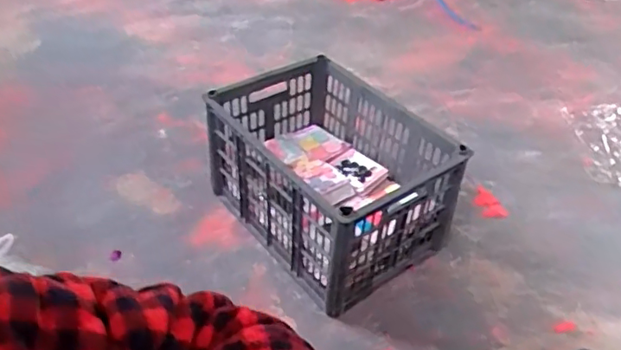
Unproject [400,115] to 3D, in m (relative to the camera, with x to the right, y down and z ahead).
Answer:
(0.195, -0.128, 1.193)

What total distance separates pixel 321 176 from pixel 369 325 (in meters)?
0.35

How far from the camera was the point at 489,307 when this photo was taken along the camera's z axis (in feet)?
3.76

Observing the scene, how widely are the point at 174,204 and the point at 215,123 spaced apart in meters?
0.28

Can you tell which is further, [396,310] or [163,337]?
[396,310]

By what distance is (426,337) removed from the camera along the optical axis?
109.8cm

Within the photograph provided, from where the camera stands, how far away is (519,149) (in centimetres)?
153.4

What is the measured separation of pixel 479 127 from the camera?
5.235 ft

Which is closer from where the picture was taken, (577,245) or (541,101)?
(577,245)

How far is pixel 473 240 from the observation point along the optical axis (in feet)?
4.18

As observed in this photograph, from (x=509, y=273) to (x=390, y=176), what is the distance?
1.098 ft

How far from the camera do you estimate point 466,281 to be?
118.7cm

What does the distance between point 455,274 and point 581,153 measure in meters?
0.60

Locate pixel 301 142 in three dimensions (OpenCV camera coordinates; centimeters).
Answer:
(-2.3, -8.1, 138.5)

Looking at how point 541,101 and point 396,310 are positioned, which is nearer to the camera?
point 396,310

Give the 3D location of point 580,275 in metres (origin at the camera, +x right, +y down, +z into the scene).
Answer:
(0.583, 0.217, 1.190)

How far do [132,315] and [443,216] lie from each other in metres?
1.00

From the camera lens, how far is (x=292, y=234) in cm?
114.2

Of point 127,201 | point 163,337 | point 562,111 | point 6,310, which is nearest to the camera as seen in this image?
point 6,310

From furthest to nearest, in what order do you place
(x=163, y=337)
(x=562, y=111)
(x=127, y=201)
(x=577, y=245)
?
(x=562, y=111), (x=127, y=201), (x=577, y=245), (x=163, y=337)

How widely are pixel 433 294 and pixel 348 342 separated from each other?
0.23 meters

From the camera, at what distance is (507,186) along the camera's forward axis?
1473mm

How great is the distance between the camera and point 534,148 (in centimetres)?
152.4
